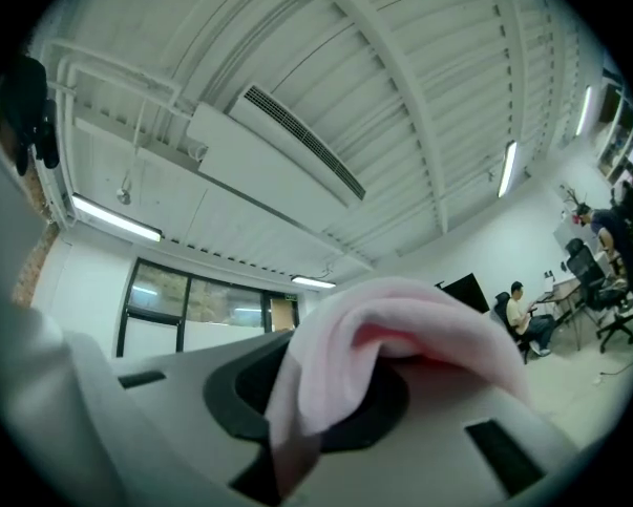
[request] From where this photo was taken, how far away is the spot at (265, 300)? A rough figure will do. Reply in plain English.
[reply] Looks like 11 ft.
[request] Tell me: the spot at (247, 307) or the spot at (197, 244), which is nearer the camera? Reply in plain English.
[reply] Looks like the spot at (197, 244).
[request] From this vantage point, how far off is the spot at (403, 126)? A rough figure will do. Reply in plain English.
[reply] Approximately 4 ft.
